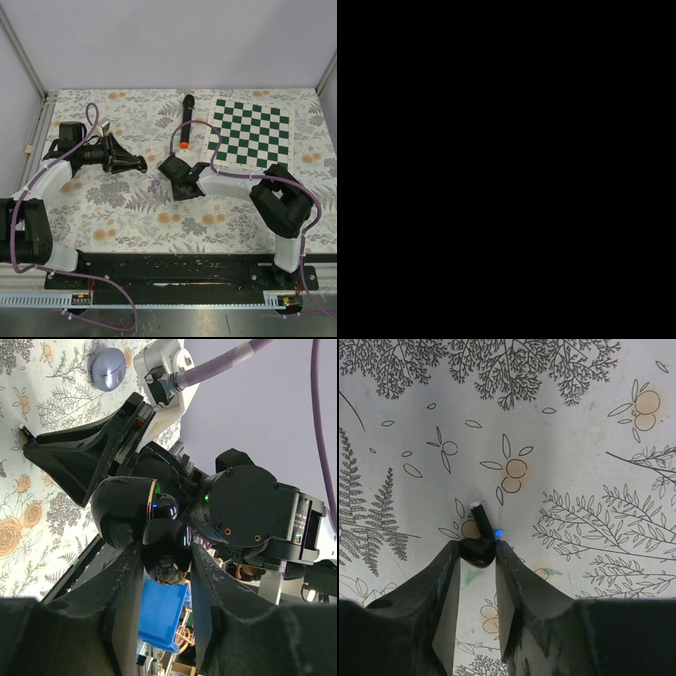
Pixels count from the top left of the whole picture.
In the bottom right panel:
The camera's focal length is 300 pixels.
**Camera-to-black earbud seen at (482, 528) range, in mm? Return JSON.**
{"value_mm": 147}

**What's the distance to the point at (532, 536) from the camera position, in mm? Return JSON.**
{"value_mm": 153}

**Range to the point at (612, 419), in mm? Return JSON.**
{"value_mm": 135}

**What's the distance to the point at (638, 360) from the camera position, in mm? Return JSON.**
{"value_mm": 127}

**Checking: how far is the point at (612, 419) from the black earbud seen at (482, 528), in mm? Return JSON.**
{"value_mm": 75}

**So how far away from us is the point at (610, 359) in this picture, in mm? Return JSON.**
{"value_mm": 127}

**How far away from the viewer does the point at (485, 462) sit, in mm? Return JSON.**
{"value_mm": 139}

